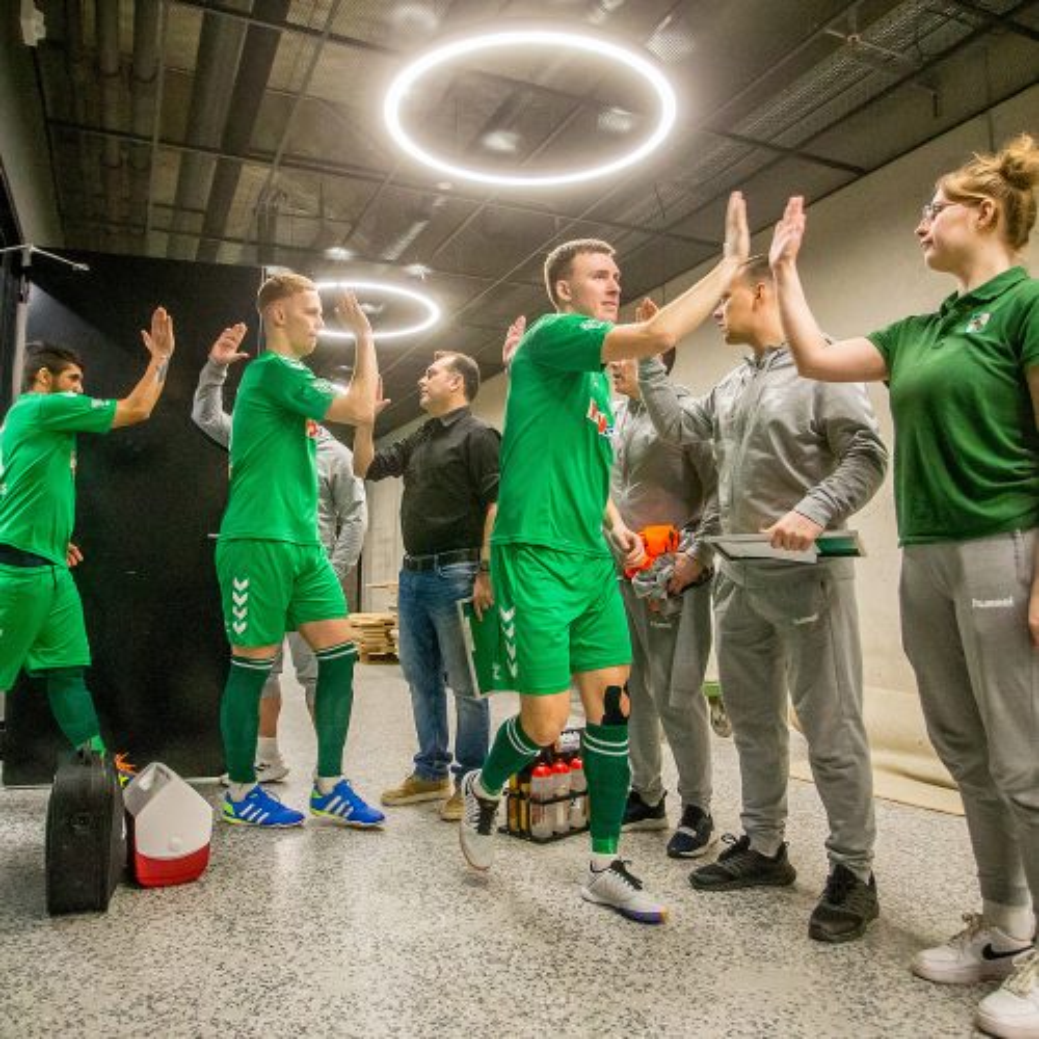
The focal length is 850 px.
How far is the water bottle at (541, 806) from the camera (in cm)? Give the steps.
Opposite edges: (541, 761), (541, 842)
Physical span: about 28.2 cm
Span in the image = 842 - 761 = 81 px
Depth = focal length * physical span / span in the image = 850 * 28.2 / 81 = 295.9 cm
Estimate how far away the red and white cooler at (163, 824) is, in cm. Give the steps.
Opposite edges: (163, 763), (163, 887)
Physical span: about 36.6 cm
Span in the image = 887 - 763 = 124 px
Depth = focal length * physical span / span in the image = 850 * 36.6 / 124 = 250.9 cm
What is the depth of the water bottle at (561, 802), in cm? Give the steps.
Opposite edges: (561, 759), (561, 836)
Physical span: about 27.6 cm
Span in the image = 836 - 759 = 77 px
Depth = focal length * physical span / span in the image = 850 * 27.6 / 77 = 304.7 cm
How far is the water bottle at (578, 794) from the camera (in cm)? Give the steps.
Opposite edges: (578, 756), (579, 831)
Physical span: about 27.2 cm
Span in the image = sqrt((579 - 578)^2 + (831 - 756)^2) = 75 px
Depth = focal length * physical span / span in the image = 850 * 27.2 / 75 = 308.3 cm
